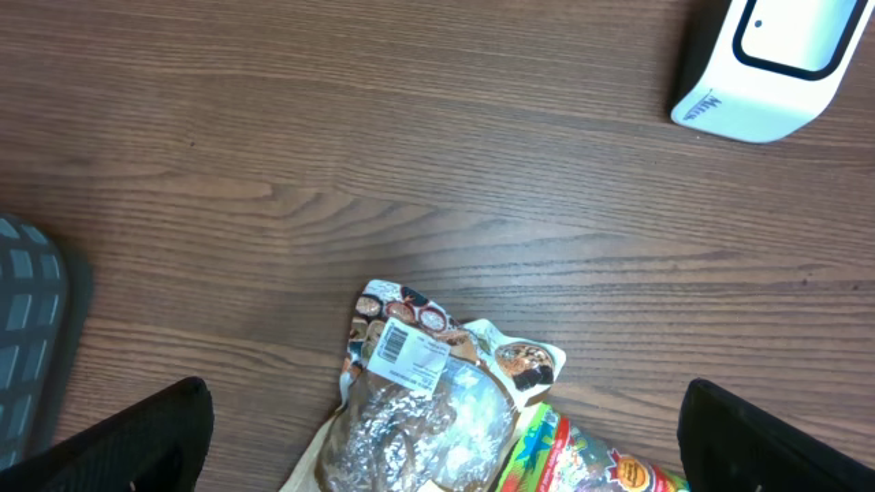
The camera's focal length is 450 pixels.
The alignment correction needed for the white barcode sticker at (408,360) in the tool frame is 0.9 in to the left and 5.2 in down.
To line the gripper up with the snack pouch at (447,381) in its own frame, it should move 0.2 in to the right and 5.7 in down.
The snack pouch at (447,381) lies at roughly 11.9 in from the camera.
